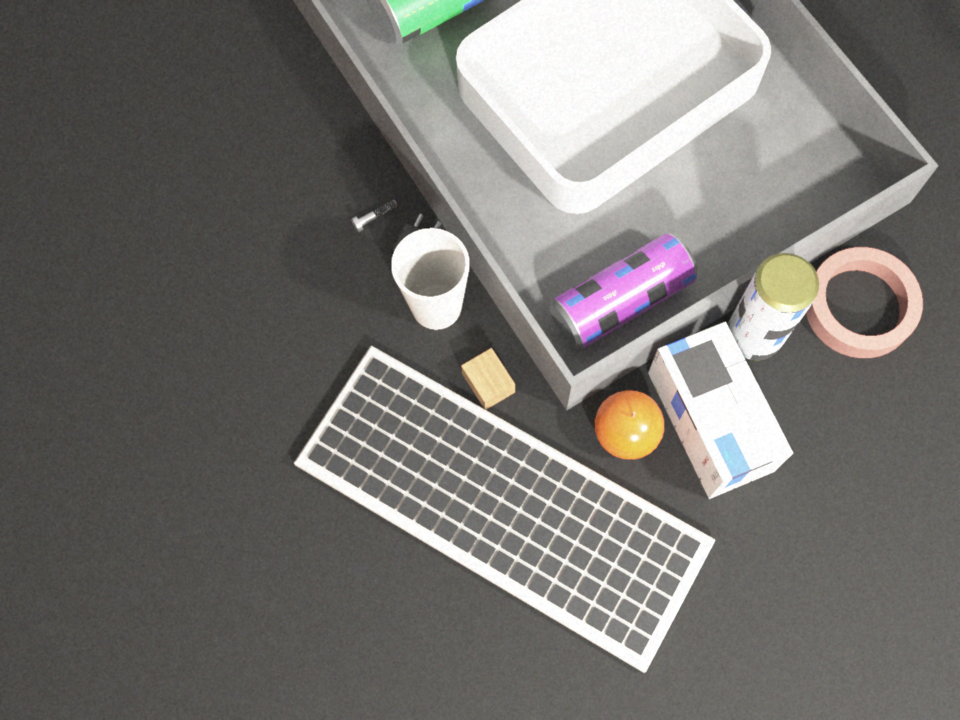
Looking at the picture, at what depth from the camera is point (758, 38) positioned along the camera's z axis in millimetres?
1110

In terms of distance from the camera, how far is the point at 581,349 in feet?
3.484

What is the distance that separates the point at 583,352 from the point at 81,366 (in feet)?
1.551

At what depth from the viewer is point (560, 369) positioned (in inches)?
38.59

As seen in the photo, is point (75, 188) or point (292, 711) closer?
point (292, 711)

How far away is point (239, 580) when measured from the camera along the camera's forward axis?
1002mm

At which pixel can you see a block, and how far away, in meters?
(488, 379), 1.031 meters

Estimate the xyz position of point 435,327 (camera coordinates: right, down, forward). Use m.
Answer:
(-0.042, -0.031, 1.067)

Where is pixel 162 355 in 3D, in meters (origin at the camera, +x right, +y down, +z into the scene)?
(-0.300, -0.004, 1.070)

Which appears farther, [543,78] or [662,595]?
[543,78]

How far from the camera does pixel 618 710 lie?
961 millimetres

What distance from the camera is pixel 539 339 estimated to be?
991mm

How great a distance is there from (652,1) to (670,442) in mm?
471

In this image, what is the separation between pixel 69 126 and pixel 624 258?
1.896ft

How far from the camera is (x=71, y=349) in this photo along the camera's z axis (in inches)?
42.27

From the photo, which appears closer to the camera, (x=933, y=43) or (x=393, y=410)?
(x=393, y=410)

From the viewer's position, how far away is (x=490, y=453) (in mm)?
1017

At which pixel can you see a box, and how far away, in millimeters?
(718, 410), 970 millimeters

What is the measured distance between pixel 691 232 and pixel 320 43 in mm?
431
